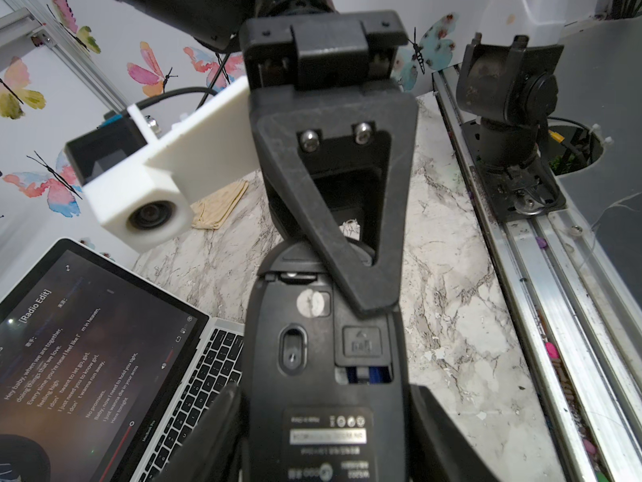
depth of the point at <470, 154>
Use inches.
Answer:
16 inches, roughly.
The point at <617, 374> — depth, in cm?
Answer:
About 22 centimetres.
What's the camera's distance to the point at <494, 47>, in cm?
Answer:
28 centimetres, roughly.
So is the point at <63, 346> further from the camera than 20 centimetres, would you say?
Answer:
yes
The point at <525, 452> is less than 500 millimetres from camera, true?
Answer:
yes
